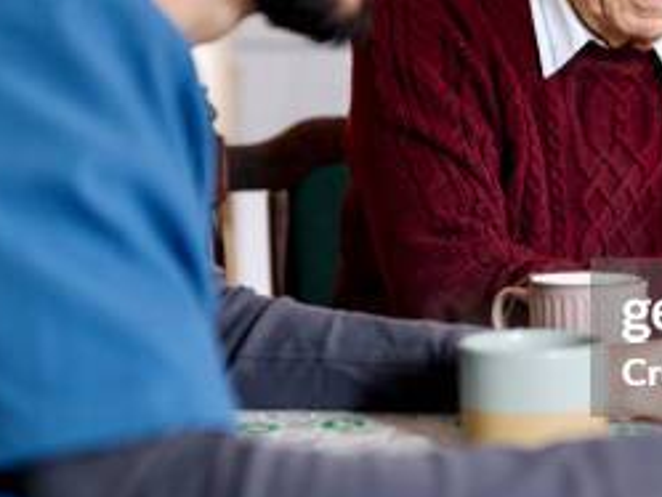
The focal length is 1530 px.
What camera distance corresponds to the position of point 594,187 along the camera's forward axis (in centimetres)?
171

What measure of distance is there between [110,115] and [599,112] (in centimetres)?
112

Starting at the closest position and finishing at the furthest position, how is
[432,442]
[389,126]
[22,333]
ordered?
[22,333]
[432,442]
[389,126]

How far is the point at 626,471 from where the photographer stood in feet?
2.18

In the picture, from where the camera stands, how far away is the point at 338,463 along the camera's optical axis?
67 cm

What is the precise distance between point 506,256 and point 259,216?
66 cm

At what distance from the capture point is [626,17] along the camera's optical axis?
1.70 metres

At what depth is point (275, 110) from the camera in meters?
5.09

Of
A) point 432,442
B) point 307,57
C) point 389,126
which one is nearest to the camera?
point 432,442

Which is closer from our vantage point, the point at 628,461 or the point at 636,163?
the point at 628,461

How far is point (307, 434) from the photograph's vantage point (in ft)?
3.45

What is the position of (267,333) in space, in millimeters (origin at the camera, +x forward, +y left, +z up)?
(1169, 48, -64)

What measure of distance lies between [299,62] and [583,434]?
4.25 m

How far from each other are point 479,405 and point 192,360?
0.32 m

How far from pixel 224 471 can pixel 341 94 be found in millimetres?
4509

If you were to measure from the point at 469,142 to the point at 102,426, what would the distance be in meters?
1.06

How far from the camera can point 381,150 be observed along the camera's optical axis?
169 centimetres

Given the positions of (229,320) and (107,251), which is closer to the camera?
(107,251)

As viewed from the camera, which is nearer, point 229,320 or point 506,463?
point 506,463

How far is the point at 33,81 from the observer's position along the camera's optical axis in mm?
673

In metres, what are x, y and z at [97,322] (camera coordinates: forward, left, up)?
(0.64, 0.10, -0.03)

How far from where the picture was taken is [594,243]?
5.57 ft

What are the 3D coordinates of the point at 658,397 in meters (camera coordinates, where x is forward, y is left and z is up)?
(1.08, -0.23, -0.11)
